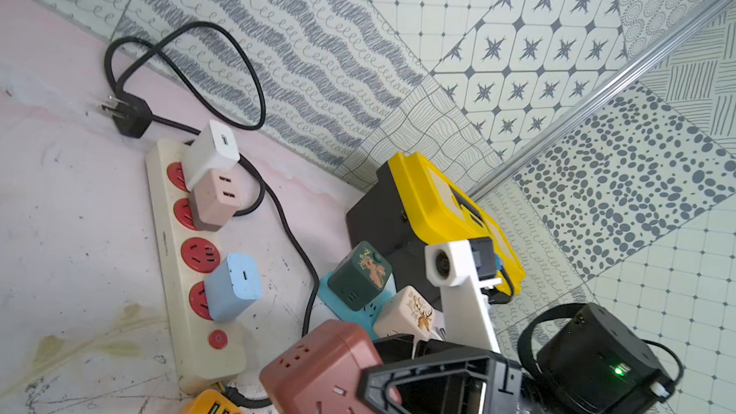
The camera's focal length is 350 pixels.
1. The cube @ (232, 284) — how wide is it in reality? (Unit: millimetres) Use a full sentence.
To fit around the cube @ (232, 284), the fingers should spread 48 mm.
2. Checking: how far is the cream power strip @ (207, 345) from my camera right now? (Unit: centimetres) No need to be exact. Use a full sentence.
The camera is separated from the cream power strip @ (207, 345) by 30 cm.
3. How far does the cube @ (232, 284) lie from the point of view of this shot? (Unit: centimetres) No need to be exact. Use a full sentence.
The range from the camera to the cube @ (232, 284) is 29 cm.
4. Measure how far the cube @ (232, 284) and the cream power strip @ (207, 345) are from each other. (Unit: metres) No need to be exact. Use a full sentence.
The actual distance between the cube @ (232, 284) and the cream power strip @ (207, 345) is close to 0.05 m.
